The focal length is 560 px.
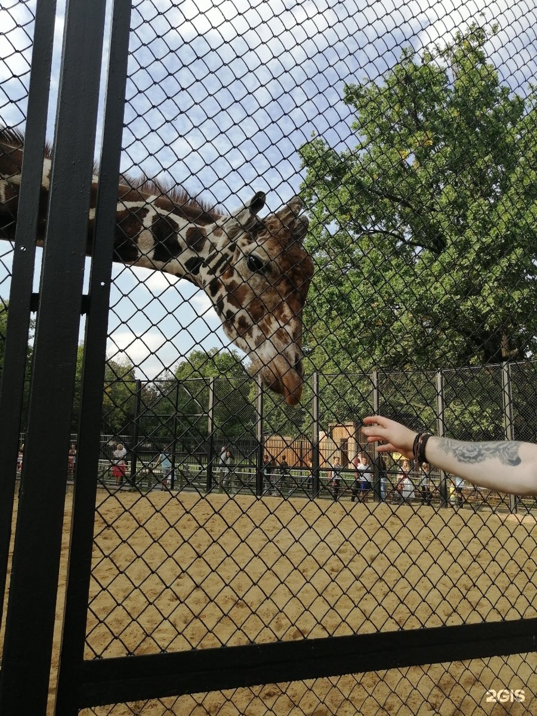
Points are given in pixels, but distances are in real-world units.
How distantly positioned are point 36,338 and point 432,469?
32.3 feet

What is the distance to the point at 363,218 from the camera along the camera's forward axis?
20.1 ft

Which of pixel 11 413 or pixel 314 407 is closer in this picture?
pixel 11 413

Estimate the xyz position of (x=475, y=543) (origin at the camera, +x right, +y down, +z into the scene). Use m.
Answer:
(2.70, 2.43, 7.35)

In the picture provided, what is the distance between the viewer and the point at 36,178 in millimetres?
1571

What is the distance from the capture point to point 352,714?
10.5ft

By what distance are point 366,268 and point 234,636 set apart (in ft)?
35.5

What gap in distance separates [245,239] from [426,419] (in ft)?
29.1

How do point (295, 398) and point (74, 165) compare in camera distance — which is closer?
point (74, 165)

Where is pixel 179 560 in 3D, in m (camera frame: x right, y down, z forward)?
(-0.95, 2.15, 5.98)

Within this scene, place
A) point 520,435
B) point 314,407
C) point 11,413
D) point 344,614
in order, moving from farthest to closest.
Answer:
1. point 314,407
2. point 520,435
3. point 344,614
4. point 11,413

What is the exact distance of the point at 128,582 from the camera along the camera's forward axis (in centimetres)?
544

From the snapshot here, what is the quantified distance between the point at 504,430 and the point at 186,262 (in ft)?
7.81

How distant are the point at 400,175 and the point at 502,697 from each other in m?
3.08

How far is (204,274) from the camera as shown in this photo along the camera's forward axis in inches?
127

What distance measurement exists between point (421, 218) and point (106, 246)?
160 centimetres

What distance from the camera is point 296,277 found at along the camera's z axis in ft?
10.5

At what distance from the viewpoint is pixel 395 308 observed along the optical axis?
14.0m

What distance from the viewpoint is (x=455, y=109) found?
274cm

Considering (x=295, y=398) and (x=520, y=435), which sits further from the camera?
(x=520, y=435)

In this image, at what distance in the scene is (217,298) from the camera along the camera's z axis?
2.69m

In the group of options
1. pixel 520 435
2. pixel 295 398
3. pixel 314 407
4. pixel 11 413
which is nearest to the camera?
pixel 11 413

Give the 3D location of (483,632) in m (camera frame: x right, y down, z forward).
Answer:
(0.80, 1.02, 2.09)
